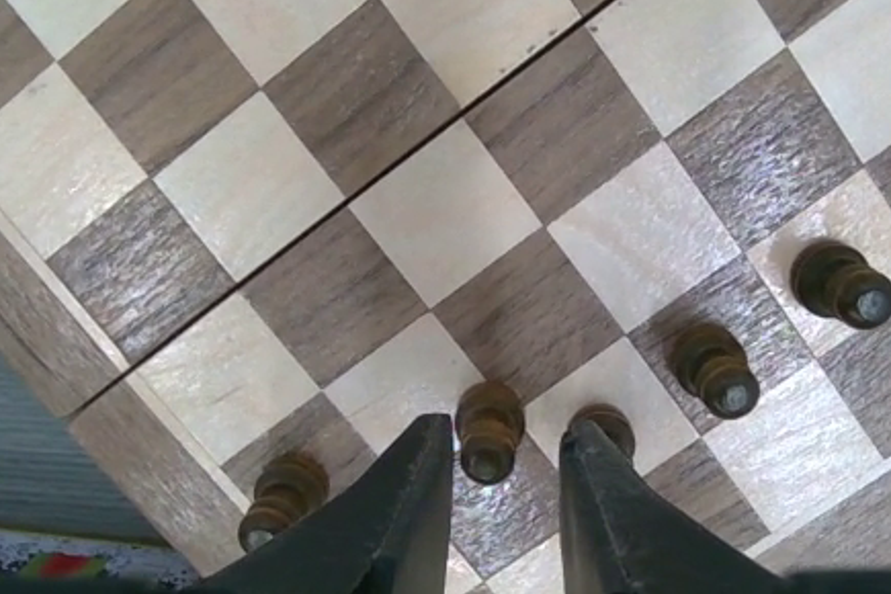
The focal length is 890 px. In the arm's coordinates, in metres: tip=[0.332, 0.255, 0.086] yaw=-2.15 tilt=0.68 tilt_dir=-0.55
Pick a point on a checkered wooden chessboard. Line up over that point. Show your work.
Checkered wooden chessboard: pixel (248, 123)
Spot straight below the gripper: (507, 372)
Offset right in the image ~ -0.054 m
Offset up in the image ~ 0.053 m
Image right, in the arm's axes = (cos(yaw), sin(yaw)) = (cos(-2.15), sin(-2.15)) = (-0.547, -0.837)
Image up, in the arm's axes = (-sin(yaw), cos(yaw)) = (0.837, -0.547)
Move = offset right * image right + offset up * image up = -0.054 * (-0.547, -0.837) + 0.053 * (0.837, -0.547) = (0.074, 0.016) m
New position = tip + move = (0.332, 0.255) + (0.074, 0.016) = (0.406, 0.271) m
Length of the move = sqrt(0.074**2 + 0.016**2) = 0.076 m
Lined up before moving (within 0.02 m)? 0.076 >= 0.02, so no
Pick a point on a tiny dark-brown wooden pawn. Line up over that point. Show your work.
Tiny dark-brown wooden pawn: pixel (488, 410)
Spot straight below the gripper: (507, 372)
Offset right in the image ~ -0.004 m
Offset up in the image ~ -0.005 m
Image right, in the arm's axes = (cos(yaw), sin(yaw)) = (cos(-2.15), sin(-2.15)) = (-0.547, -0.837)
Image up, in the arm's axes = (-sin(yaw), cos(yaw)) = (0.837, -0.547)
Move = offset right * image right + offset up * image up = -0.004 * (-0.547, -0.837) + (-0.005) * (0.837, -0.547) = (-0.002, 0.006) m
New position = tip + move = (0.332, 0.255) + (-0.002, 0.006) = (0.330, 0.261) m
Length of the move = sqrt((-0.002)**2 + 0.006**2) = 0.006 m
Lined up before moving (within 0.02 m)? 0.006 < 0.02, so yes
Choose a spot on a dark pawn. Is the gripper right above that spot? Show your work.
Dark pawn: pixel (838, 287)
Spot straight below the gripper: (507, 372)
Offset right in the image ~ 0.063 m
Offset up in the image ~ 0.022 m
Image right, in the arm's axes = (cos(yaw), sin(yaw)) = (cos(-2.15), sin(-2.15)) = (-0.547, -0.837)
Image up, in the arm's axes = (-sin(yaw), cos(yaw)) = (0.837, -0.547)
Move = offset right * image right + offset up * image up = 0.063 * (-0.547, -0.837) + 0.022 * (0.837, -0.547) = (-0.016, -0.065) m
New position = tip + move = (0.332, 0.255) + (-0.016, -0.065) = (0.316, 0.190) m
Length of the move = sqrt((-0.016)**2 + (-0.065)**2) = 0.067 m
Lined up (within 0.02 m)? 0.067 >= 0.02, so no
